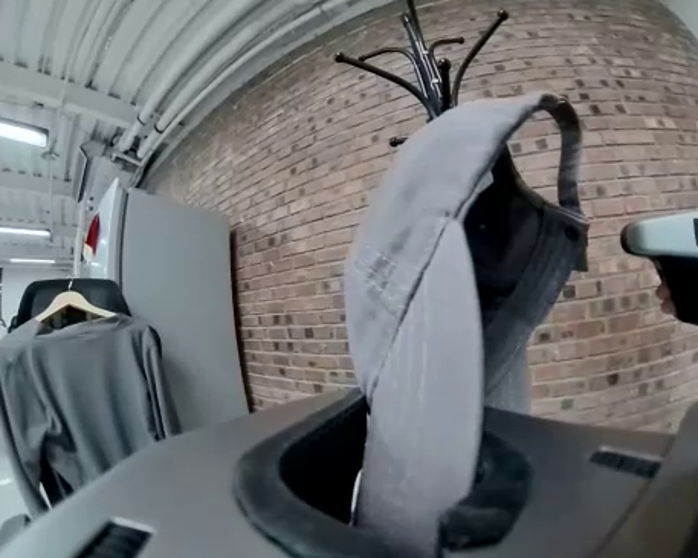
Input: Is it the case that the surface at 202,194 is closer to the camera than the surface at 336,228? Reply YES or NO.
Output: NO
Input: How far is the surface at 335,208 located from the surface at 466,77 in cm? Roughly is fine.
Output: 71 cm
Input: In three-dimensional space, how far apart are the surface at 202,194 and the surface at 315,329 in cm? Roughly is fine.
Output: 119 cm
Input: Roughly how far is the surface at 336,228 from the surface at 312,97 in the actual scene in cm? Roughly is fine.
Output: 70 cm
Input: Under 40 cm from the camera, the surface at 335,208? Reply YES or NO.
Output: NO
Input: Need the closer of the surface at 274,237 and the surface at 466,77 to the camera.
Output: The surface at 466,77
